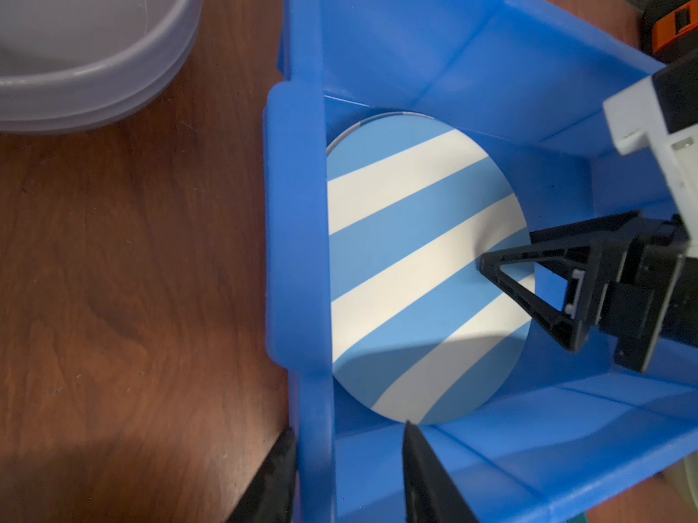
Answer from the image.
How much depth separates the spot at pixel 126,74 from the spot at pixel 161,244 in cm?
5.2 cm.
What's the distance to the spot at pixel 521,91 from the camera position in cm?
21.8 cm.
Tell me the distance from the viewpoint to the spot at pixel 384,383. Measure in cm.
18.2 cm.
